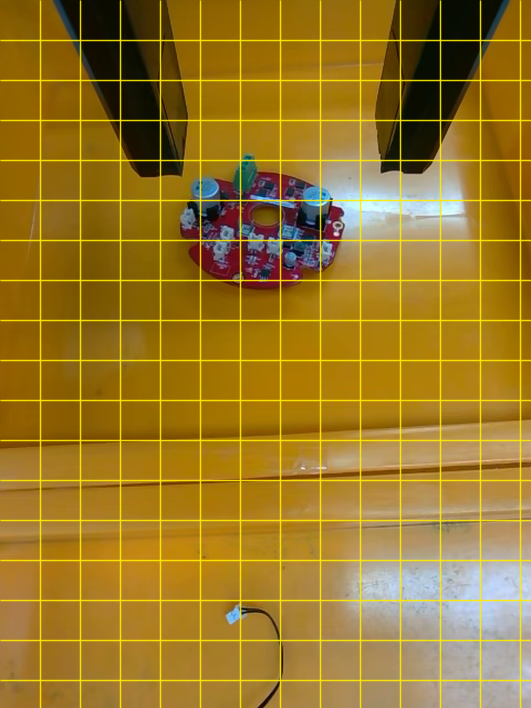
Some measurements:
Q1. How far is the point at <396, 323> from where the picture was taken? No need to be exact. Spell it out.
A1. twenty-four centimetres

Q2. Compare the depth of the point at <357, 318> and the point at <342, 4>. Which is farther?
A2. the point at <342, 4>

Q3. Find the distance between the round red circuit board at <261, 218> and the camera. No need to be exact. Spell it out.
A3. twenty-six centimetres

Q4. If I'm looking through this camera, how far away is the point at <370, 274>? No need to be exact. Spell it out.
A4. twenty-five centimetres

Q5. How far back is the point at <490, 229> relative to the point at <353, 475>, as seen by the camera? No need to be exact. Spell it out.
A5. eleven centimetres

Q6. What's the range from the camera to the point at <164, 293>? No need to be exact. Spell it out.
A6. twenty-five centimetres

